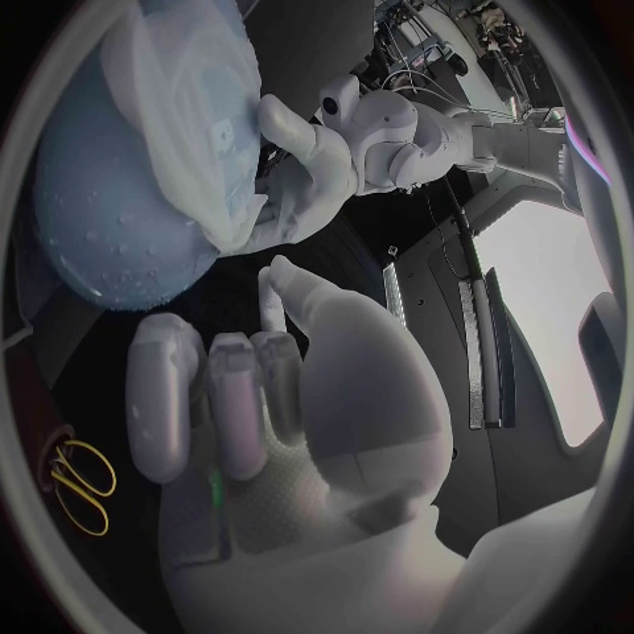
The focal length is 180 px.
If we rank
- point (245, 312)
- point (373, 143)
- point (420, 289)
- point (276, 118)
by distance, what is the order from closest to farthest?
point (276, 118) → point (373, 143) → point (245, 312) → point (420, 289)

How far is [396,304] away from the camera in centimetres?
213.0

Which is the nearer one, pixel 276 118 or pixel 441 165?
pixel 276 118

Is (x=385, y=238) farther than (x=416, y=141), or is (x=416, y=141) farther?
(x=385, y=238)

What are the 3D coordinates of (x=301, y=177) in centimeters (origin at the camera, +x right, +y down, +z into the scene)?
(-1.2, -12.7, 17.9)

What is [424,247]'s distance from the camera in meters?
2.12

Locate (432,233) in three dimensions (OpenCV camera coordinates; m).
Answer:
(1.706, -0.949, 2.084)

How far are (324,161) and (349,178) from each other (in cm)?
4.9

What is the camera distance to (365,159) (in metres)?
0.18

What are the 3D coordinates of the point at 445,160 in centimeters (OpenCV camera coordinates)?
(19.9, -18.7, 18.1)

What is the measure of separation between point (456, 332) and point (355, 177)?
168.9 centimetres

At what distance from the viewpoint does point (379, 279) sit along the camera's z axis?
2.47 metres

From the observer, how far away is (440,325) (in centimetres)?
146.8

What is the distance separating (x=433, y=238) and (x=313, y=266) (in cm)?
187.3

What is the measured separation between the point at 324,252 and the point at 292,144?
4.946ft

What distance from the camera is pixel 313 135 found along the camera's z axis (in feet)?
0.39

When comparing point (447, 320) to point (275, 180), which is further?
point (447, 320)

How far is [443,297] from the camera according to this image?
5.148ft

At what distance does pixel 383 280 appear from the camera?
2.59 metres

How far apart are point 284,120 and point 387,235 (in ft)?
9.07

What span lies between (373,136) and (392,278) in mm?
2552

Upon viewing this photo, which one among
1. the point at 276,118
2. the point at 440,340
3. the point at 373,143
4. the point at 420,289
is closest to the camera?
the point at 276,118

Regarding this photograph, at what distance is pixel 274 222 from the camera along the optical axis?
0.20m
